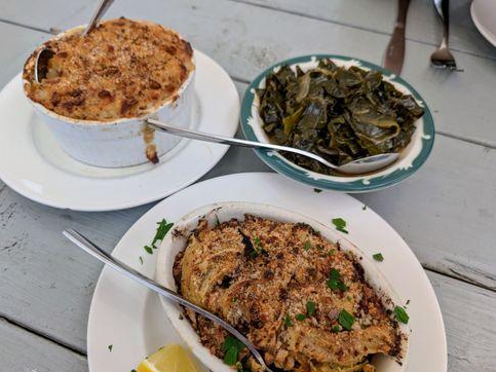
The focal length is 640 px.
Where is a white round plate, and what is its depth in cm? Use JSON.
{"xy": [99, 184], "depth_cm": 45.2}
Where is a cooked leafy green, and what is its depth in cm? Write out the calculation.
Position in the image: (335, 113)
Endpoints: (259, 107), (419, 117)
Size in pixels = √((419 - 259)² + (117 - 107)²) = 160 px
Actual size ≈ 11.7 cm
Depth = focal length · actual size / size in pixels = 640 · 11.7 / 160 = 46.8 cm
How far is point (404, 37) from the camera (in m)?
0.594
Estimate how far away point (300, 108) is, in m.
0.462
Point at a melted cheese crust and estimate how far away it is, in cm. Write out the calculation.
Position in the image: (111, 71)
Endpoints: (25, 87), (191, 57)
Size in pixels = √((191 - 25)² + (87 - 57)²) = 169 px
Actual size ≈ 12.3 cm
Depth = focal length · actual size / size in pixels = 640 · 12.3 / 169 = 46.6 cm
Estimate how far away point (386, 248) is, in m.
0.408
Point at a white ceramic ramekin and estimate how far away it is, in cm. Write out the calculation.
Position in the image: (118, 131)
Endpoints: (54, 135), (190, 120)
Size in pixels = √((190 - 54)² + (135 - 120)²) = 137 px
Actual size ≈ 9.6 cm
Depth = focal length · actual size / size in pixels = 640 · 9.6 / 137 = 44.8 cm
